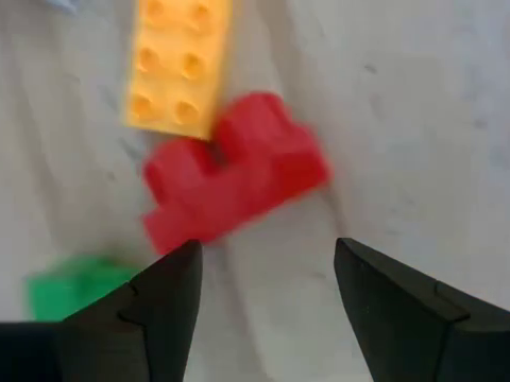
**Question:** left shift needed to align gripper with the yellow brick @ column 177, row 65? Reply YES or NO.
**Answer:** YES

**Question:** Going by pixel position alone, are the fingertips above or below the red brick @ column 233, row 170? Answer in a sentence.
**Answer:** In the image, the fingertips are below the red brick @ column 233, row 170.

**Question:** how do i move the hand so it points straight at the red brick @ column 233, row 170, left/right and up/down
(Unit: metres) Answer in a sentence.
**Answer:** Jog 0.011 m to the left and 0.022 m up.

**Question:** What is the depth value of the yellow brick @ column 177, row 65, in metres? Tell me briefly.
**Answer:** 0.117 m, roughly.

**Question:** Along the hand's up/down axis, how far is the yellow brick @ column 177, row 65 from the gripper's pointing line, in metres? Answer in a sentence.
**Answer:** That's 0.056 m up, gripper frame.

